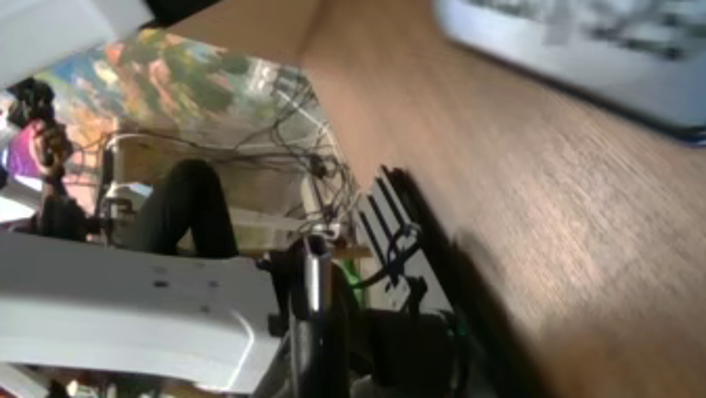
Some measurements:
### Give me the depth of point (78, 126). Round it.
102 in.

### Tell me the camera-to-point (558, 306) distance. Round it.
17 in.

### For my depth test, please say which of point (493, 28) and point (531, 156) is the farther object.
Point (531, 156).

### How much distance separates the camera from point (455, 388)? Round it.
18 in.

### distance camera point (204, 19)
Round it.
34 in.

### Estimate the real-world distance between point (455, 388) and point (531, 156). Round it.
6 in.

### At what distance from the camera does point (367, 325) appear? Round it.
17 in.

